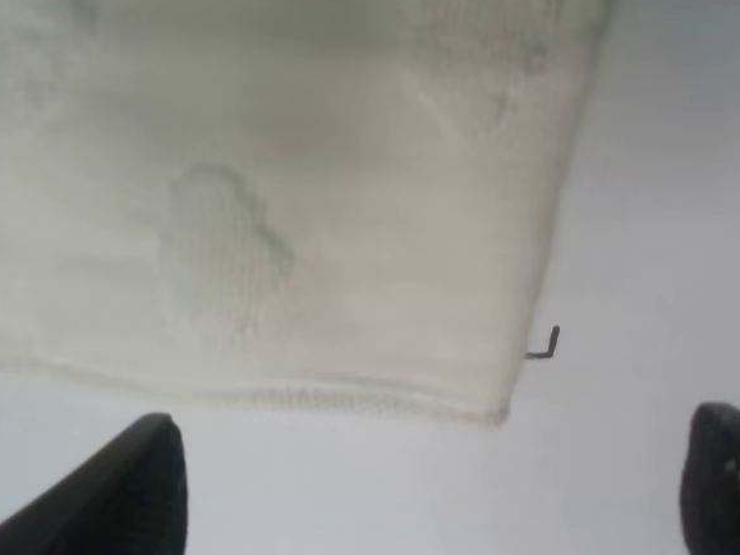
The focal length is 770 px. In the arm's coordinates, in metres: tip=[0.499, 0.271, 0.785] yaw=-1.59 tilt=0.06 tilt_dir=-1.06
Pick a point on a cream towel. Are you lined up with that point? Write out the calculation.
Cream towel: pixel (283, 159)
Spot straight below the gripper: (405, 305)
Offset right in the image ≈ -0.024 m
Offset up in the image ≈ 0.034 m
Image right, in the arm's axes = (cos(yaw), sin(yaw)) = (cos(-1.59), sin(-1.59)) = (-0.019, -1.000)
Image up, in the arm's axes = (-sin(yaw), cos(yaw)) = (1.000, -0.019)
Move = offset right · image right + offset up · image up = -0.024 · (-0.019, -1.000) + 0.034 · (1.000, -0.019) = (0.034, 0.023) m
Target = tip + move = (0.499, 0.271) + (0.034, 0.023) = (0.533, 0.294) m
Length of the move = √(0.034² + 0.023²) = 0.041 m
Lined up (within 0.02 m)? 0.041 ≥ 0.02, so no
